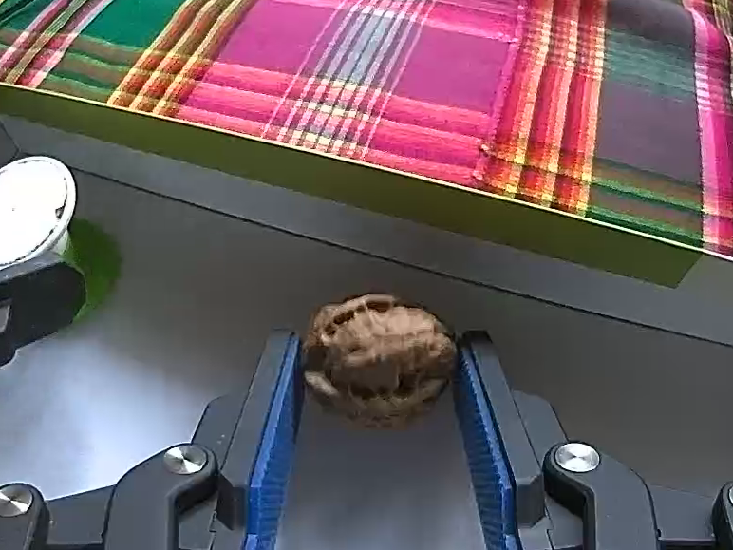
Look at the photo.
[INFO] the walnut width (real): 3.0 centimetres
